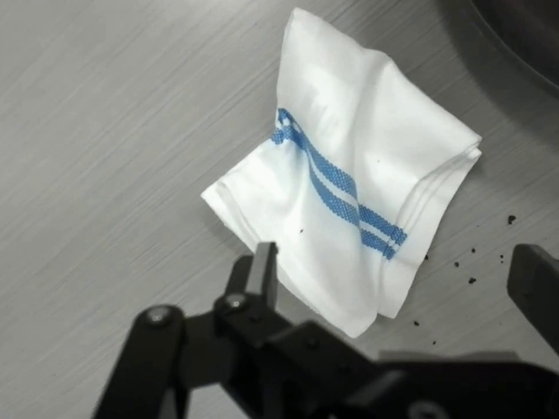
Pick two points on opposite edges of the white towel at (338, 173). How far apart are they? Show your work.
Actual size ≈ 15.9 cm
Edge pixels: (282, 283), (395, 65)
Size in pixels = √((395 − 282)² + (283 − 65)²) = 246 px
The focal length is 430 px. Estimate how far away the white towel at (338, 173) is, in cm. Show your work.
Distance from the camera = focal length × actual size / size in pixels = 430 × 15.9 / 246 = 27.8 cm
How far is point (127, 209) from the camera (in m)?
0.310
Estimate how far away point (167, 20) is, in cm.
27.3
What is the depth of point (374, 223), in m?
0.281
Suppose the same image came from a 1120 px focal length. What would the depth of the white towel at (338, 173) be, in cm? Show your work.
Distance from the camera = focal length × actual size / size in pixels = 1120 × 15.9 / 246 = 72.4 cm
